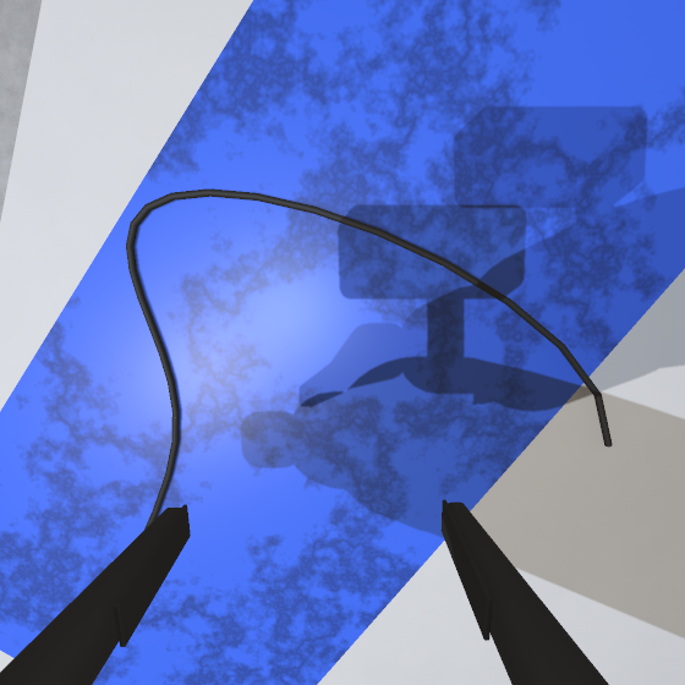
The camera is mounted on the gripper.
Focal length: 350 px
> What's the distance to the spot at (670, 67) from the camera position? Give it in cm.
15.9cm.
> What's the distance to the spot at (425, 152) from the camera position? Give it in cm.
16.5cm.
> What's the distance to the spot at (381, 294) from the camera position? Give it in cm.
17.6cm.
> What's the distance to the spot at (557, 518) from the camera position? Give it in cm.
19.5cm.
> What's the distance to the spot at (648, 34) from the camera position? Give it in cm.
15.7cm.
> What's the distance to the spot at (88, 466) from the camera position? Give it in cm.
19.1cm.
